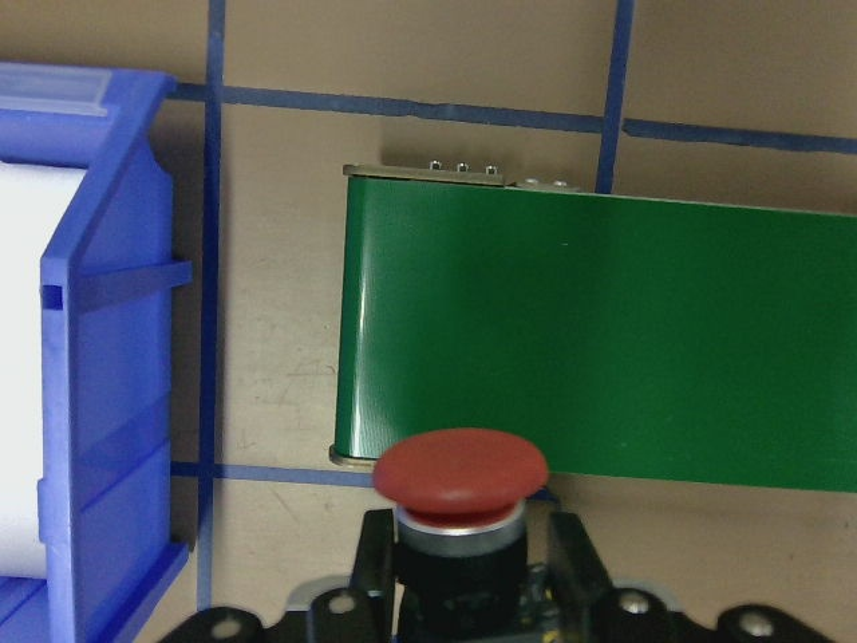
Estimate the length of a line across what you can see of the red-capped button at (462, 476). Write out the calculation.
True size ≈ 4.2 cm
Edge pixels: (374, 476), (547, 476)
Size in pixels = 547 − 374 = 173 px
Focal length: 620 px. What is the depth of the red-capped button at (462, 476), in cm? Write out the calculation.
Distance from the camera = focal length × true size ÷ size in pixels = 620 × 4.2 ÷ 173 = 15.1 cm
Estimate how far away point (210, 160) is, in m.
0.377
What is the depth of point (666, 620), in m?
0.104
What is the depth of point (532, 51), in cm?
36.8
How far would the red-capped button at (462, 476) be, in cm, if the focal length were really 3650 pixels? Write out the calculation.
Distance from the camera = focal length × true size ÷ size in pixels = 3650 × 4.2 ÷ 173 = 88.6 cm
